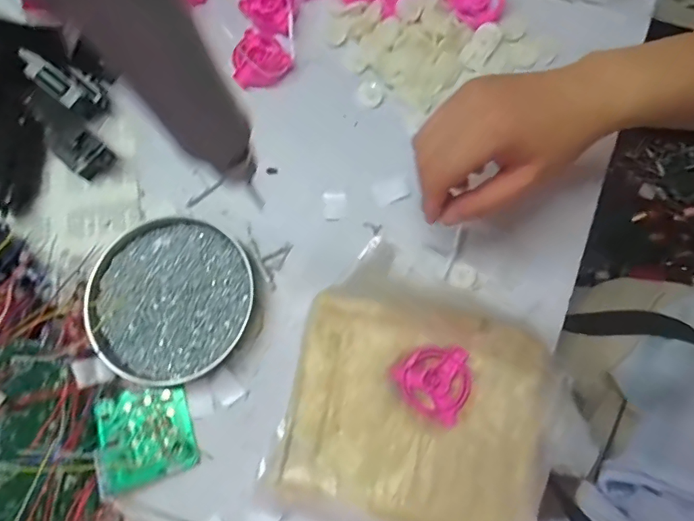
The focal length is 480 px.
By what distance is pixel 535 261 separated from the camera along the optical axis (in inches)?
15.70

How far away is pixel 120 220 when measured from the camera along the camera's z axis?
0.43m

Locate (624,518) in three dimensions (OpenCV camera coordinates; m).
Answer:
(0.166, 0.154, 0.287)

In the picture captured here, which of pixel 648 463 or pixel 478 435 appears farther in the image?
pixel 478 435

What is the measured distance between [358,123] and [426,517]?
0.32 m

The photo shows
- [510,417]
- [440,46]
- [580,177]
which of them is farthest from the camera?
[440,46]

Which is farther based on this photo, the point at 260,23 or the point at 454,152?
the point at 260,23

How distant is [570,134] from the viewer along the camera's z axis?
294 mm

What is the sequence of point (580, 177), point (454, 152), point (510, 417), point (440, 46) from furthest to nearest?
point (440, 46) → point (580, 177) → point (510, 417) → point (454, 152)

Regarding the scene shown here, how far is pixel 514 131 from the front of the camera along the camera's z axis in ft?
0.92

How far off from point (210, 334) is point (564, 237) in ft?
0.99

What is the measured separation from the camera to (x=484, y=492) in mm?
332

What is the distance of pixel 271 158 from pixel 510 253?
0.736 ft

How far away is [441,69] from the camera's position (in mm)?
437

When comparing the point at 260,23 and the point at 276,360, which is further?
the point at 260,23

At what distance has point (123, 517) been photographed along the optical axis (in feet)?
1.22

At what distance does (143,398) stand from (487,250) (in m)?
0.31

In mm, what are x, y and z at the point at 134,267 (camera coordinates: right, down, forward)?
(-178, 6, 401)

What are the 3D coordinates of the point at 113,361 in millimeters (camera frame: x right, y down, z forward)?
(-189, 82, 389)

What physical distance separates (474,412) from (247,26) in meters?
0.40

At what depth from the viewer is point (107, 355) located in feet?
1.28

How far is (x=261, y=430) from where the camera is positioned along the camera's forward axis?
38.6 cm

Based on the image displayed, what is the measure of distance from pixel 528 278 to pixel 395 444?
0.564ft
